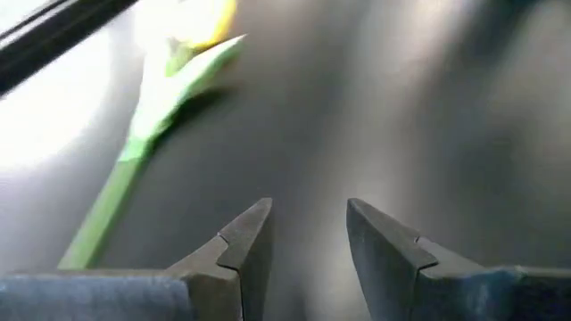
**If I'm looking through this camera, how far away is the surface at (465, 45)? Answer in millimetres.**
Estimated at 258 millimetres.

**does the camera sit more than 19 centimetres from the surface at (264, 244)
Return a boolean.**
false

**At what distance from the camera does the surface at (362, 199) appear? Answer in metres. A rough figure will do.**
0.18 metres from the camera.

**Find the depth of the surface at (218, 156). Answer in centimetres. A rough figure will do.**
Its depth is about 19 centimetres.

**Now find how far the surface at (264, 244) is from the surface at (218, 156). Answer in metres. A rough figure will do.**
The distance is about 0.12 metres.

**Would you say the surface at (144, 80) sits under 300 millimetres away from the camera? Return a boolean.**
true

